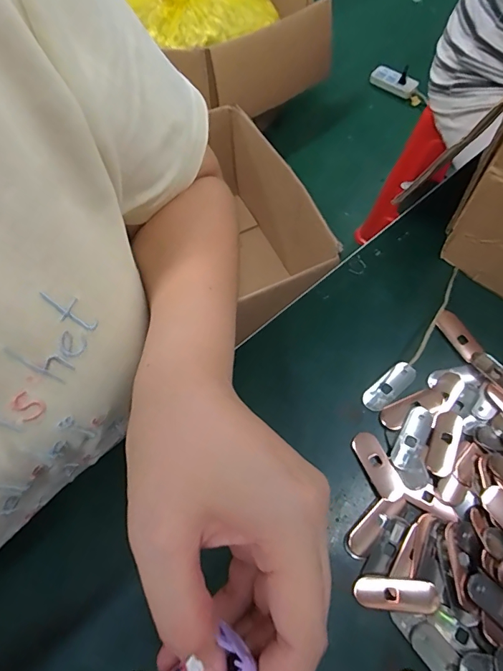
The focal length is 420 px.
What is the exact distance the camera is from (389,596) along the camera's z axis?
0.270 meters

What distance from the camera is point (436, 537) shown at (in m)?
0.281

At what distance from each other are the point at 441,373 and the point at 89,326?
0.871 feet

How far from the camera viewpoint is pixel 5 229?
0.167 metres

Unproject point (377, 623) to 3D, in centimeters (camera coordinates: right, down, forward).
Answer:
(8.1, 18.3, 26.9)

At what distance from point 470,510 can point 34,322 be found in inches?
11.47

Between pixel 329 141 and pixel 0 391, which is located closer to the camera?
pixel 0 391

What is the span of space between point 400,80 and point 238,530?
5.441ft

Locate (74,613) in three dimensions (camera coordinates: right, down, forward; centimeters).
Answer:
(-11.1, 17.5, 26.6)

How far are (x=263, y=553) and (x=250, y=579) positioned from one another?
0.153 ft

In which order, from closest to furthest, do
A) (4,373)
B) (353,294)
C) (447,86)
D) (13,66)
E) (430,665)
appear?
(13,66) → (4,373) → (430,665) → (353,294) → (447,86)

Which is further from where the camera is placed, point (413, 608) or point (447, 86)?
point (447, 86)

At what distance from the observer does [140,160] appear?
0.243m

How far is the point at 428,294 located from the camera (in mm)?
367

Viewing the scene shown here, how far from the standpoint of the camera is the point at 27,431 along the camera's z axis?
8.22 inches

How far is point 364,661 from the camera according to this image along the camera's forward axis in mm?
262

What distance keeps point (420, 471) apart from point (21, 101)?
0.313 metres

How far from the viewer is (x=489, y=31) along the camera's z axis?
68.0 centimetres

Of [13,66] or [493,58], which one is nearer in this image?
[13,66]

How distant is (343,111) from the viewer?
4.790ft

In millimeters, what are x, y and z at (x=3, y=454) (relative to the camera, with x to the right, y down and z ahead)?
(-121, 58, 207)

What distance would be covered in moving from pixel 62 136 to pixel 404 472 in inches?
11.41

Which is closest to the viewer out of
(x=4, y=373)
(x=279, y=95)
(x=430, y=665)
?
(x=4, y=373)
